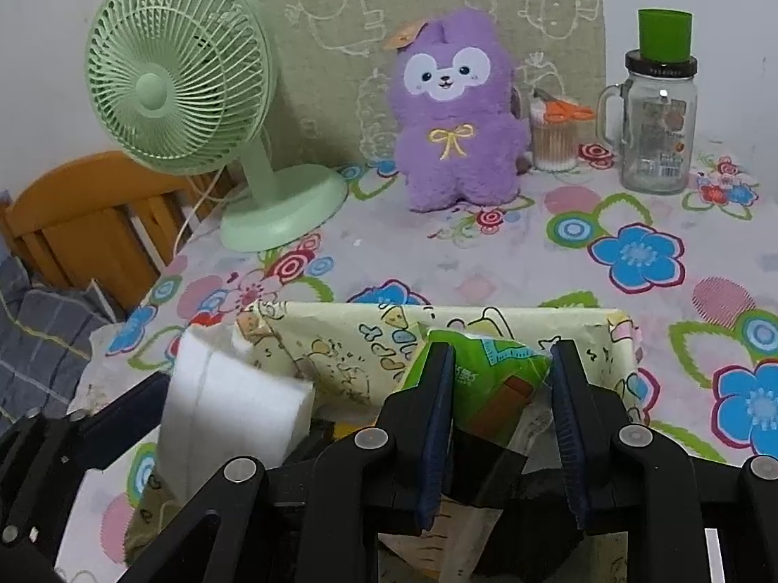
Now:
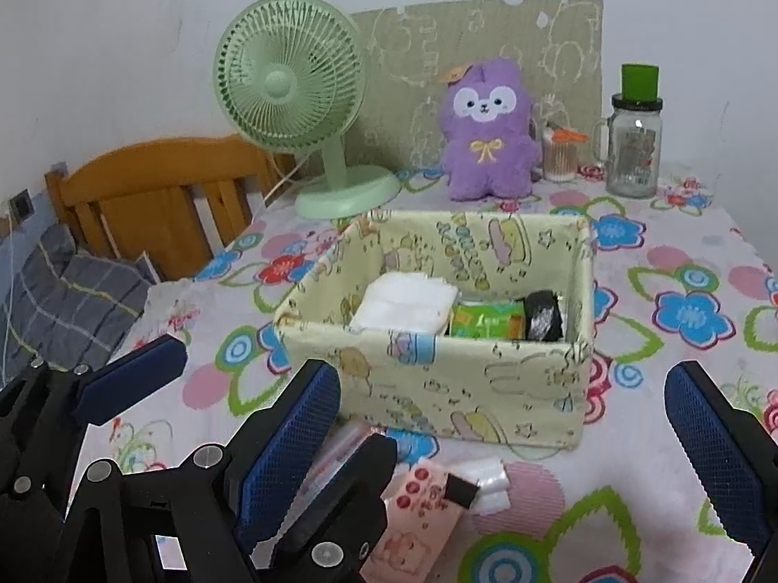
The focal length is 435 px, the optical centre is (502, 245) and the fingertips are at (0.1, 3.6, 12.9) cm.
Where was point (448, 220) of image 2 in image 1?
[377, 320]
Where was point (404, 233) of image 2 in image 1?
[313, 336]
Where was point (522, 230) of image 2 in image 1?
[508, 336]
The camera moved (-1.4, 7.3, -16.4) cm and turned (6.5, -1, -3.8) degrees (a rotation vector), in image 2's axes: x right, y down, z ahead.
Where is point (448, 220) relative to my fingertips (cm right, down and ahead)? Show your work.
In image 1: (377, 320)
Lens distortion: small
With the camera's turn undone = (377, 320) rotated by (-6.5, 1, 3.8) degrees = (376, 363)
Disparity in y = 363 - 220 = 143 px
Pixels from centre = 363 - 245 = 118 px
Depth = (focal length × move down - pixels from centre × move ahead) / disparity = (435 × 7.3 - 118 × (-16.4)) / 143 = (3175.5 - (-1935.2)) / 143 = 5110.7 / 143 = 35.7 cm
Right of the camera = (x - centre x) × depth / focal length = (448 - 502) × 35.7 / 435 = -4.4 cm
Down from the camera = (y - centre y) × depth / focal length = (220 - 245) × 35.7 / 435 = -2.1 cm
Offset = (right, down, depth) - fingertips = (-4.4, -2.1, 35.7) - (0.1, 3.6, 12.9) = (-4.5, -5.7, 22.8) cm
Between the fingers? no
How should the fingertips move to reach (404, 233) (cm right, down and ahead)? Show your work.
In image 1: (313, 336)
Lens distortion: significant, but it mostly cancels in the depth
With the camera's turn undone = (313, 336) rotated by (-6.5, 1, 3.8) degrees = (309, 375)
Disparity in y = 375 - 233 = 142 px
Pixels from centre = 375 - 245 = 130 px
Depth = (focal length × move down - pixels from centre × move ahead) / disparity = (435 × 7.3 - 130 × (-16.4)) / 142 = (3175.5 - (-2132)) / 142 = 5307.5 / 142 = 37.4 cm
Right of the camera = (x - centre x) × depth / focal length = (404 - 502) × 37.4 / 435 = -8.4 cm
Down from the camera = (y - centre y) × depth / focal length = (233 - 245) × 37.4 / 435 = -1.0 cm
Offset = (right, down, depth) - fingertips = (-8.4, -1.0, 37.4) - (0.1, 3.6, 12.9) = (-8.5, -4.6, 24.5) cm
Between the fingers? no
